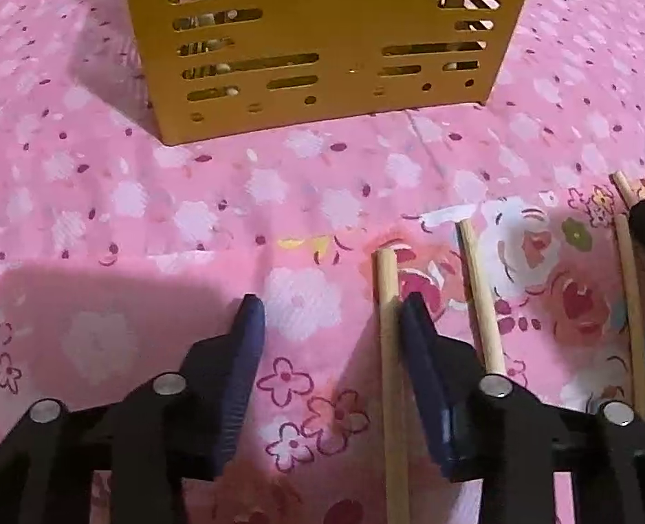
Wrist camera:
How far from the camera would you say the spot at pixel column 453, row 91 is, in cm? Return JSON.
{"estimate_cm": 17.2}
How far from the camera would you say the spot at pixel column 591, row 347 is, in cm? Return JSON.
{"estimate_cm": 12.8}
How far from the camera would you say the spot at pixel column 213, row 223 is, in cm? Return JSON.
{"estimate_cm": 14.3}
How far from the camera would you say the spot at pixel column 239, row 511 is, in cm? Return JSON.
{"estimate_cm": 10.2}
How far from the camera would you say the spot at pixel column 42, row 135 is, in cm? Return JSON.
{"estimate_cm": 15.5}
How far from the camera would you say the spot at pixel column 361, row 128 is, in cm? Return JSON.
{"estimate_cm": 16.7}
